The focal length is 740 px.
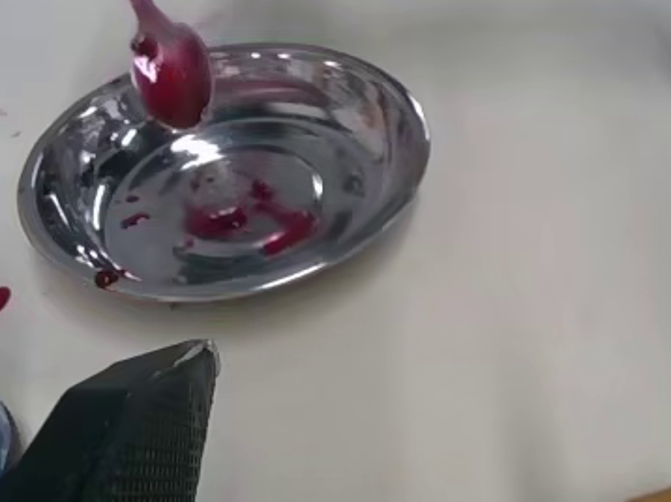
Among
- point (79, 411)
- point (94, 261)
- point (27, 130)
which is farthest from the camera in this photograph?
point (27, 130)

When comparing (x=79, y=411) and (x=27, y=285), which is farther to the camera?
(x=27, y=285)

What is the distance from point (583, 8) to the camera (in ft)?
1.161

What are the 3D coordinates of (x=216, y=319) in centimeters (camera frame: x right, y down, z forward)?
(-3.7, 2.2, 24.2)

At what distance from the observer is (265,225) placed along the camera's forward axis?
0.270 m

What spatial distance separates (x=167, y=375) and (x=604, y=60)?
290 millimetres

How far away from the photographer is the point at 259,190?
283 millimetres

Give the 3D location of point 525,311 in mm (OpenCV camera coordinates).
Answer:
(59, 19, 226)

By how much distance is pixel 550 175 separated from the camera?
271 mm

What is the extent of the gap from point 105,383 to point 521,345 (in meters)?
0.160

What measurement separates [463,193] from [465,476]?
0.114m

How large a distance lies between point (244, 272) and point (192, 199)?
47mm

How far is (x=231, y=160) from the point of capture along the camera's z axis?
0.296 metres

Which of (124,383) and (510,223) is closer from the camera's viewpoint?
(124,383)

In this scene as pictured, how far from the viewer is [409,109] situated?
27.3cm

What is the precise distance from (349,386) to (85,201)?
125mm

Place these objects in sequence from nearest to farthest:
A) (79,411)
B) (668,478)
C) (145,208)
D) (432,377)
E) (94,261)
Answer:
(79,411) < (668,478) < (432,377) < (94,261) < (145,208)

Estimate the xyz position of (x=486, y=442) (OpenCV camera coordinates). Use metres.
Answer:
(0.041, 0.052, 0.196)

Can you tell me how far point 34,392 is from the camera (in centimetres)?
23.0

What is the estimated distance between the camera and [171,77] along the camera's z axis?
23.8 cm

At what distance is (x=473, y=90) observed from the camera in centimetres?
31.6

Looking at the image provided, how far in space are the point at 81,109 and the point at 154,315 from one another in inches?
3.75
